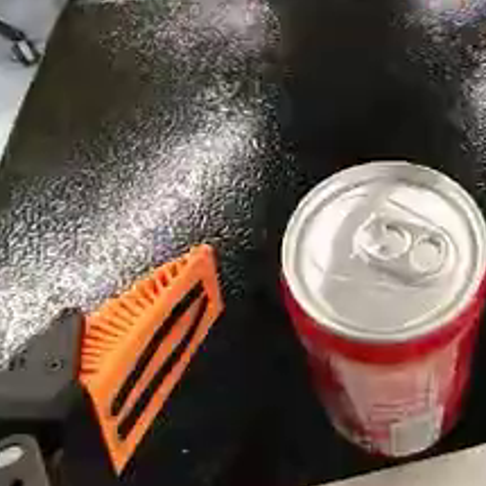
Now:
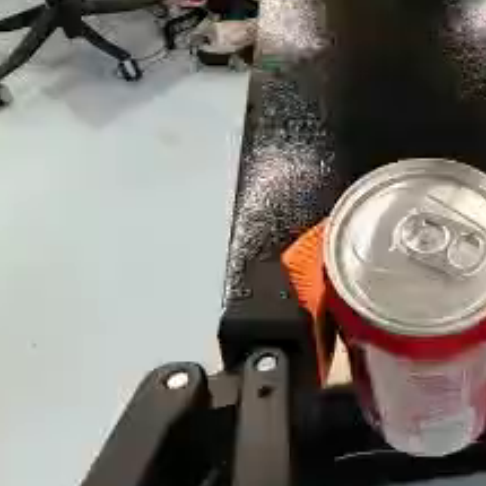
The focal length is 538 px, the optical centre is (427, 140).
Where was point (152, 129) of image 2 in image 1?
hidden
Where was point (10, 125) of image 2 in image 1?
out of view
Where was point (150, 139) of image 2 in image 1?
hidden
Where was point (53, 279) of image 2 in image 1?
out of view
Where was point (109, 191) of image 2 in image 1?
hidden
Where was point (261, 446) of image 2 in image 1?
on the gripper
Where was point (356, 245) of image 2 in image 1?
moved
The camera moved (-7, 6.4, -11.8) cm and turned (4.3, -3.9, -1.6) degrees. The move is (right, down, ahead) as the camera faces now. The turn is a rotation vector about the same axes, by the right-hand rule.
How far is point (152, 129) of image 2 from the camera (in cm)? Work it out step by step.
Same point in image 1: hidden, so can't triangulate
Estimated depth ≈ 159.7 cm
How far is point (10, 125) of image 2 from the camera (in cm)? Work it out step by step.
Same point in image 1: out of view, so can't triangulate
Estimated depth ≈ 161.0 cm
